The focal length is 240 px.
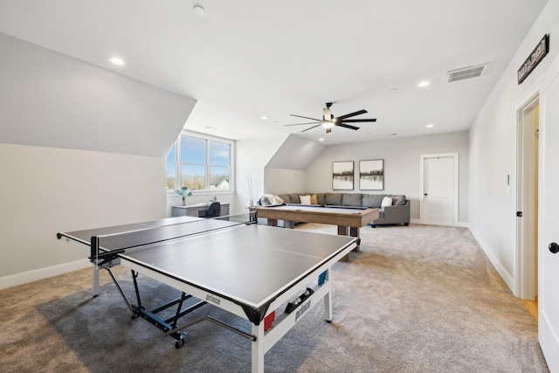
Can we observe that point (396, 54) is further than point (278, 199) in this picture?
No

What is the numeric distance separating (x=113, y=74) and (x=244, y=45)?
1.83m

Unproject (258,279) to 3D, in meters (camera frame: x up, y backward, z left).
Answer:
(-0.49, -1.29, 0.11)

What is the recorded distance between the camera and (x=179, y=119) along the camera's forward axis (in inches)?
166

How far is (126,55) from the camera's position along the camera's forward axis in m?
2.68

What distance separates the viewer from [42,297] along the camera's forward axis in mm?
2643

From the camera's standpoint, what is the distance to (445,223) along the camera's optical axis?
698 centimetres

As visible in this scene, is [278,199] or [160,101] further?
[278,199]

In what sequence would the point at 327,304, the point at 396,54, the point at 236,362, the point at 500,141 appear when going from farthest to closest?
the point at 500,141 > the point at 396,54 > the point at 327,304 > the point at 236,362

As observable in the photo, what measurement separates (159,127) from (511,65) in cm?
487

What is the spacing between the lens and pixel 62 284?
118 inches

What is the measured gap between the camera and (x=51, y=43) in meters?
2.45

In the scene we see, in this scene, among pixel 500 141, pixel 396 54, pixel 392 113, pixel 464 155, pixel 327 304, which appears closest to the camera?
pixel 327 304

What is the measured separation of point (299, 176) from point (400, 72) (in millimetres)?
6101

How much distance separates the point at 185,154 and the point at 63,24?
4.31 m

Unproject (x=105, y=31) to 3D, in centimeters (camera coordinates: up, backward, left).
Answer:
(144, -226, 161)

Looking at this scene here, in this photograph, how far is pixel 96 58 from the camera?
8.96 ft

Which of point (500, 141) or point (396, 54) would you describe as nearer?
point (396, 54)

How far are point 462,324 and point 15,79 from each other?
4969mm

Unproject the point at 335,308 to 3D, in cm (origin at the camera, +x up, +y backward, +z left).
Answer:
(-121, -242, -56)

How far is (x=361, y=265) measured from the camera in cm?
367

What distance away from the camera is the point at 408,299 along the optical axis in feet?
8.54

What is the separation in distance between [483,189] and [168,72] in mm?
5417
